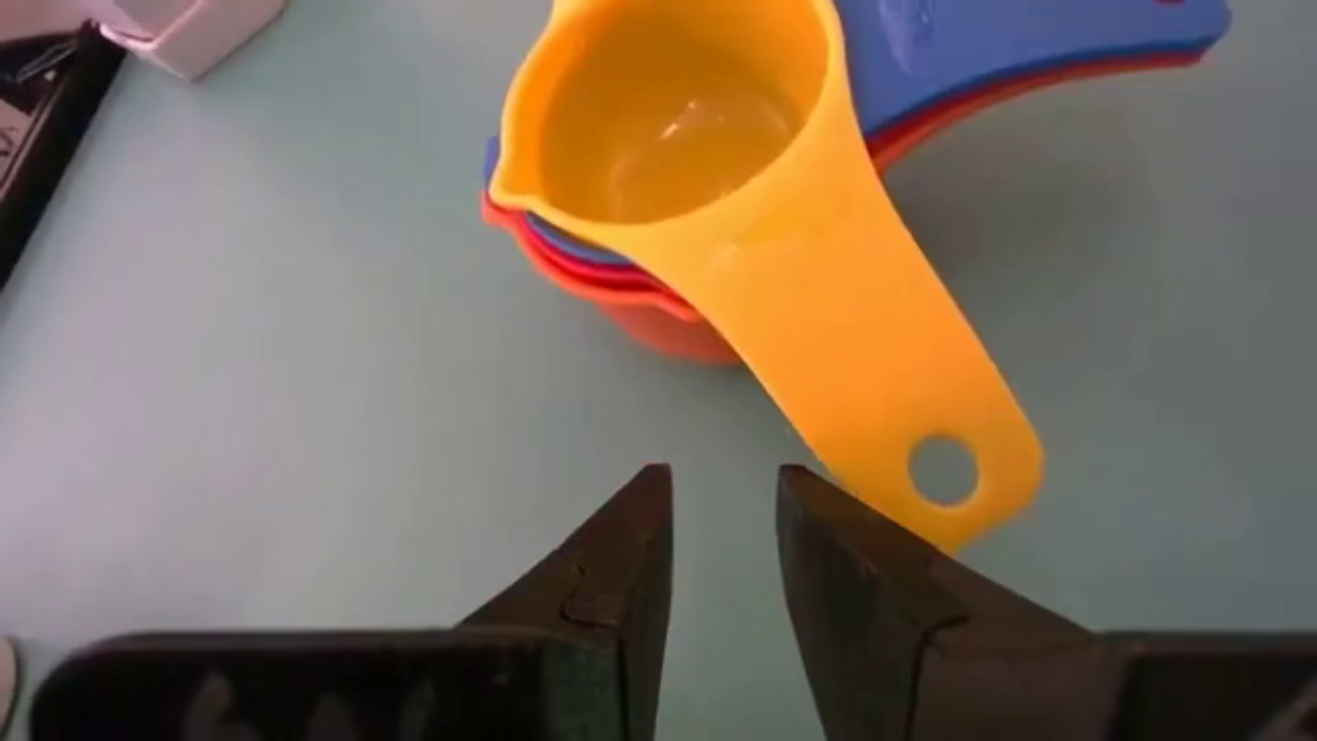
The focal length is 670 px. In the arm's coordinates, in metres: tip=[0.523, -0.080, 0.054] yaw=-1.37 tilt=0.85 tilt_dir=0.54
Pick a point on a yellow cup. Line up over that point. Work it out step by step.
Yellow cup: at (680, 143)
Going straight down, the gripper lands at: (790, 550)
Error right in the picture: about -0.012 m
Error up in the picture: about 0.094 m
Picture right, in the arm's axes = (cos(yaw), sin(yaw)) = (cos(-1.37), sin(-1.37)) = (0.199, -0.980)
Picture up, in the arm's axes = (-sin(yaw), cos(yaw)) = (0.980, 0.199)
Move = error right * picture right + error up * picture up = -0.012 * (0.199, -0.980) + 0.094 * (0.980, 0.199) = (0.090, 0.030) m
New position = tip + move = (0.523, -0.080) + (0.090, 0.030) = (0.613, -0.050) m
Length of the move = sqrt(0.090^2 + 0.030^2) = 0.095 m
Lined up to begin with (within 0.02 m)? 0.095 >= 0.02, so no
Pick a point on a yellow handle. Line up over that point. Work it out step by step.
Yellow handle: at (945, 472)
Going straight down, the gripper lands at: (790, 550)
Error right in the picture: about 0.037 m
Error up in the picture: about 0.014 m
Picture right, in the arm's axes = (cos(yaw), sin(yaw)) = (cos(-1.37), sin(-1.37)) = (0.199, -0.980)
Picture up, in the arm's axes = (-sin(yaw), cos(yaw)) = (0.980, 0.199)
Move = error right * picture right + error up * picture up = 0.037 * (0.199, -0.980) + 0.014 * (0.980, 0.199) = (0.021, -0.033) m
New position = tip + move = (0.523, -0.080) + (0.021, -0.033) = (0.544, -0.113) m
Length of the move = sqrt(0.021^2 + (-0.033)^2) = 0.039 m
Lined up to begin with (within 0.02 m)? 0.039 >= 0.02, so no
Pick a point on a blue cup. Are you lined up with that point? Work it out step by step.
Blue cup: at (1071, 60)
Going straight down, the gripper lands at: (790, 550)
Error right in the picture: about 0.066 m
Error up in the picture: about 0.069 m
Picture right, in the arm's axes = (cos(yaw), sin(yaw)) = (cos(-1.37), sin(-1.37)) = (0.199, -0.980)
Picture up, in the arm's axes = (-sin(yaw), cos(yaw)) = (0.980, 0.199)
Move = error right * picture right + error up * picture up = 0.066 * (0.199, -0.980) + 0.069 * (0.980, 0.199) = (0.081, -0.051) m
New position = tip + move = (0.523, -0.080) + (0.081, -0.051) = (0.604, -0.131) m
Length of the move = sqrt(0.081^2 + (-0.051)^2) = 0.096 m
Lined up (within 0.02 m)? 0.096 >= 0.02, so no
